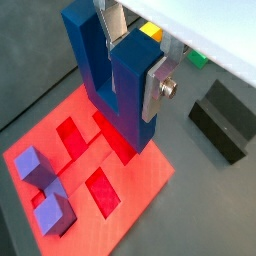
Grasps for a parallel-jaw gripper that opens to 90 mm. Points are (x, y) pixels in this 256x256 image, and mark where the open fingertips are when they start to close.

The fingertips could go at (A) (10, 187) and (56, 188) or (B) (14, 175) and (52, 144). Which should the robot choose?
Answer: B

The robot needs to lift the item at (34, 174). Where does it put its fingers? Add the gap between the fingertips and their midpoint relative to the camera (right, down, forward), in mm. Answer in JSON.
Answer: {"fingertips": [[22, 182], [51, 156]], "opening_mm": 54, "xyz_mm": [-146, 50, 259]}

